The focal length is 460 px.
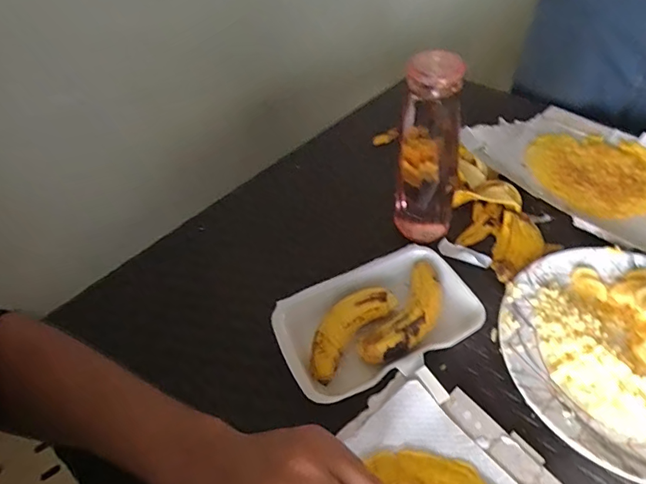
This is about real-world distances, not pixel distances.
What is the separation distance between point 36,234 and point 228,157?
451 mm

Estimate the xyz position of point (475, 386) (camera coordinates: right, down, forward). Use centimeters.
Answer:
(13.1, 12.3, 38.0)

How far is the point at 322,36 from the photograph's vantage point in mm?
910

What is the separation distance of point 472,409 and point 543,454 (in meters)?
0.060

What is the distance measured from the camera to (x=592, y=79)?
64.9 cm

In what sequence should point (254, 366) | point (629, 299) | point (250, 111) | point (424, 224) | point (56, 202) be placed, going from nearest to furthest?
point (629, 299) < point (424, 224) < point (254, 366) < point (56, 202) < point (250, 111)

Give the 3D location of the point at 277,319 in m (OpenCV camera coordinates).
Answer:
(-0.040, 0.070, 0.418)

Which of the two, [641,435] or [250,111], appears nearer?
[641,435]

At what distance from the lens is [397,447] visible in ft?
1.155

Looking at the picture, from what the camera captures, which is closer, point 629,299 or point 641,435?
point 641,435

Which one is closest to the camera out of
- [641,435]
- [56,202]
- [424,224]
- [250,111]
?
[641,435]

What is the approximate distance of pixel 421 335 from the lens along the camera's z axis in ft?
1.302

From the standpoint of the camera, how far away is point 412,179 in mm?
464

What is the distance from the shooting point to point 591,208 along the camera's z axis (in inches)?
20.05

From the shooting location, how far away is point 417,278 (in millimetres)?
438

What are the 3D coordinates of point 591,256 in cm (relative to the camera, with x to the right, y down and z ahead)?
(27.0, 1.5, 43.8)

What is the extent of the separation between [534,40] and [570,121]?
15.0 centimetres

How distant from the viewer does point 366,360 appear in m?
0.401

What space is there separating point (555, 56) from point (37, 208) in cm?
85.4

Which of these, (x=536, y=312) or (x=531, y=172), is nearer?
(x=536, y=312)

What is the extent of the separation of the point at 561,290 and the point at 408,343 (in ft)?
0.515

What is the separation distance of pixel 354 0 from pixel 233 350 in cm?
70.9

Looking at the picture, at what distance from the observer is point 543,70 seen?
0.681 metres
